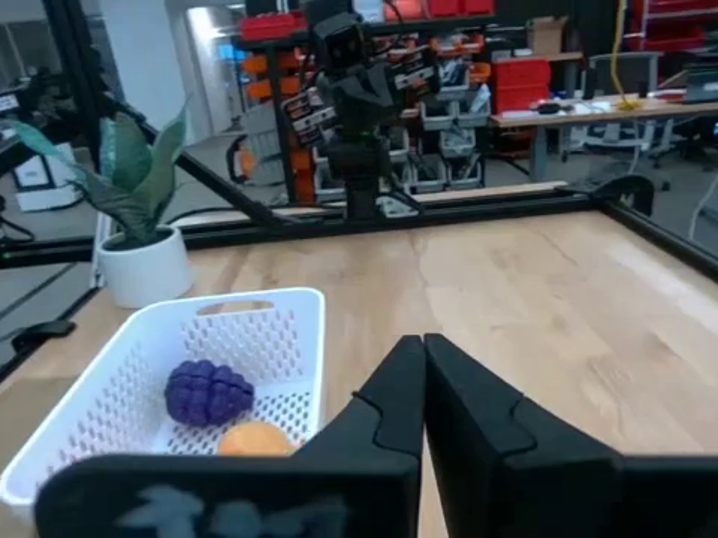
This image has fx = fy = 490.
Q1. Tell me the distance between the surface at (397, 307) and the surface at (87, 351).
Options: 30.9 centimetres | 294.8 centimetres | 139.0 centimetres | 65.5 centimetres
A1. 30.9 centimetres

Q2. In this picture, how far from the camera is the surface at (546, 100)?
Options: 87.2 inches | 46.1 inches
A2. 87.2 inches

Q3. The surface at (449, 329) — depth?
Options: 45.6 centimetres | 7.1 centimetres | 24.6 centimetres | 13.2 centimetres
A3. 45.6 centimetres

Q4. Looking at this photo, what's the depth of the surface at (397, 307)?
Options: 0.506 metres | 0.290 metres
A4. 0.506 metres

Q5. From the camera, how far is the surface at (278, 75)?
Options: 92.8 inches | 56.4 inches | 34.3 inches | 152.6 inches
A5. 92.8 inches

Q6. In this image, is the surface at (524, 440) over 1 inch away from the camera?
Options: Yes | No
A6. Yes

